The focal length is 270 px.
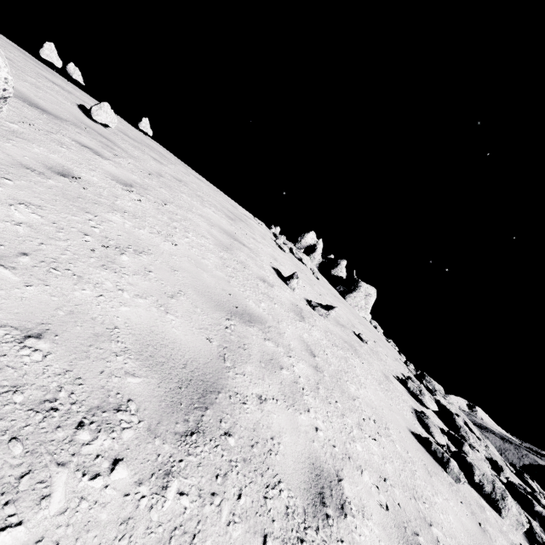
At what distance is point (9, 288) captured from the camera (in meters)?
1.52

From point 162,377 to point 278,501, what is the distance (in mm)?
1013

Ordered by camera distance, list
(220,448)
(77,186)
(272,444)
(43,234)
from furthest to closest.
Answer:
(77,186) > (43,234) > (272,444) > (220,448)

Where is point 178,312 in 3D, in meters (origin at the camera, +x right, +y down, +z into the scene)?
(-0.88, 0.37, 2.54)

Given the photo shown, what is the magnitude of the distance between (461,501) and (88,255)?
553 centimetres

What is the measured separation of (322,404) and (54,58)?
1520cm

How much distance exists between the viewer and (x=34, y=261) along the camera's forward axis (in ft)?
5.98

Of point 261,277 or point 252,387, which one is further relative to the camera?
point 261,277

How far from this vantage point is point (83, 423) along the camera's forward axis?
1209 mm

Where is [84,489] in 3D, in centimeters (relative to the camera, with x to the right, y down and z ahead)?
(-71, 82, 103)

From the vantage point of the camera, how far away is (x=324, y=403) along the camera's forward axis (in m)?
3.18

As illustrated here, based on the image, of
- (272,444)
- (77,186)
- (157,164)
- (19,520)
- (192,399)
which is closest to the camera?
(19,520)

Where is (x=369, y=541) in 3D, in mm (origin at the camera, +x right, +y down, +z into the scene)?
(665, 1848, 1874)

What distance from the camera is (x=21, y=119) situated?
12.7ft

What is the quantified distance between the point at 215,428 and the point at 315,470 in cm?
94

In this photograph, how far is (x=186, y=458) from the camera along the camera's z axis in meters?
1.42

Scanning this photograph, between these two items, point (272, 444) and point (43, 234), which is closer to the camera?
point (272, 444)

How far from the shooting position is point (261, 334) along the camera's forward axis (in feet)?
11.5

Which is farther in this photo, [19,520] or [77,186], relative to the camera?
[77,186]

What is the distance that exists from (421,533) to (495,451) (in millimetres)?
11944

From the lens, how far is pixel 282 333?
4.10m

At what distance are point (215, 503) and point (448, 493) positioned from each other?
395cm

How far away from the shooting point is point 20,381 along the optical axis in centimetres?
117
